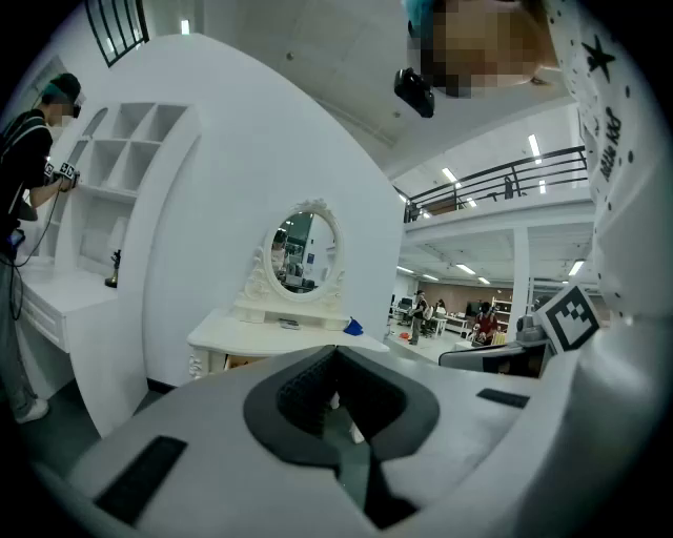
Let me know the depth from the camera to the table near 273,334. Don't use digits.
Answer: Seventy-three centimetres
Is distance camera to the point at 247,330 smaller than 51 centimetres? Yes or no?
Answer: No
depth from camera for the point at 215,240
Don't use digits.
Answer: Eighty-two centimetres
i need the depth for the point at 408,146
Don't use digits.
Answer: Four hundred eleven centimetres
